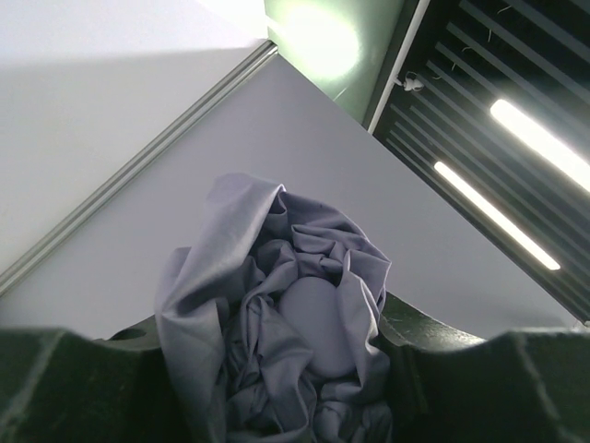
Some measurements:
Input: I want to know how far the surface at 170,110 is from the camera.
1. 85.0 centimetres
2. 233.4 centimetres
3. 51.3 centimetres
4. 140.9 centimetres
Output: 1.
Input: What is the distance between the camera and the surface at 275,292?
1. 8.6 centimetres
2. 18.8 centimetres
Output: 1.
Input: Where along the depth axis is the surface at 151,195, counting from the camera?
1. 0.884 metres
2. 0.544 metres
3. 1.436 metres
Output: 1.
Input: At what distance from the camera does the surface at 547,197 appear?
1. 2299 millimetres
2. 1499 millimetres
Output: 1.
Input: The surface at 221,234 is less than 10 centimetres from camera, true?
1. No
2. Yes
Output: 2.
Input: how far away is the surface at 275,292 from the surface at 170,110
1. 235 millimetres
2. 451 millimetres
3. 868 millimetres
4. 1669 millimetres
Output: 3.
